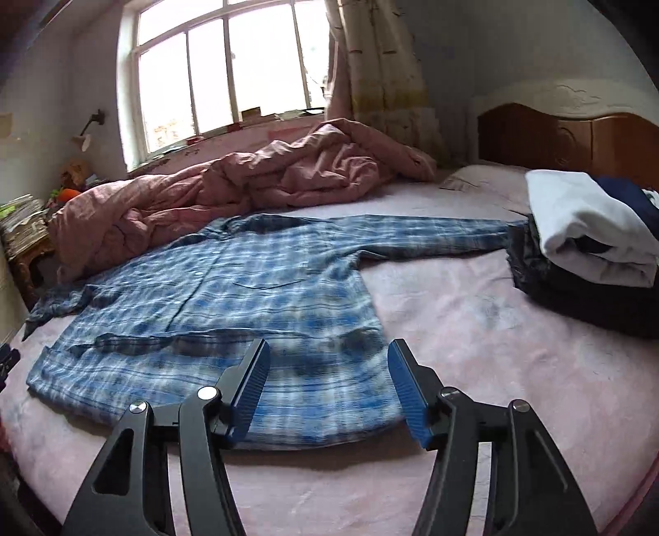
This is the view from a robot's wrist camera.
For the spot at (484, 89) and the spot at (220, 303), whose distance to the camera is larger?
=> the spot at (484, 89)
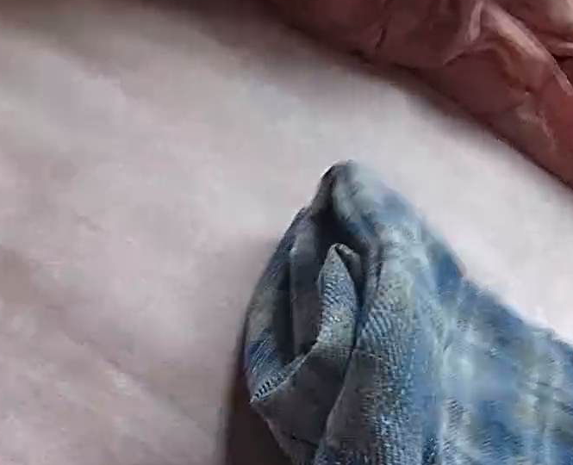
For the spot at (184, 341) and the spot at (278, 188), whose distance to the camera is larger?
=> the spot at (278, 188)
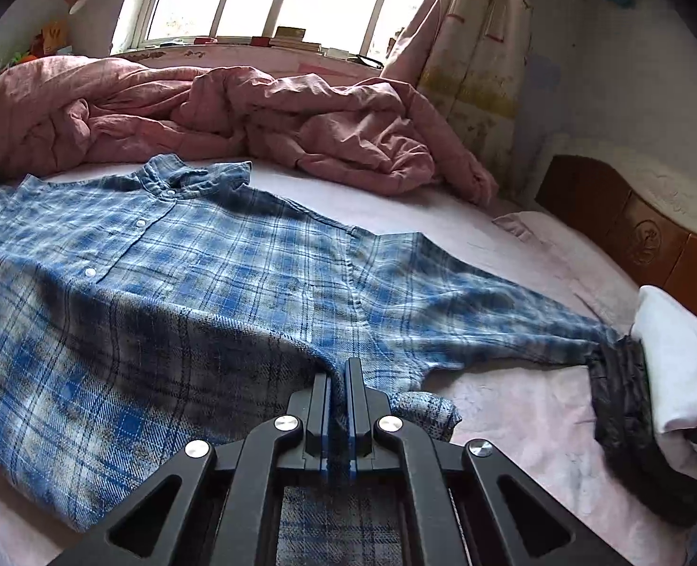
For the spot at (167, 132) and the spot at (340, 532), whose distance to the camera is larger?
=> the spot at (167, 132)
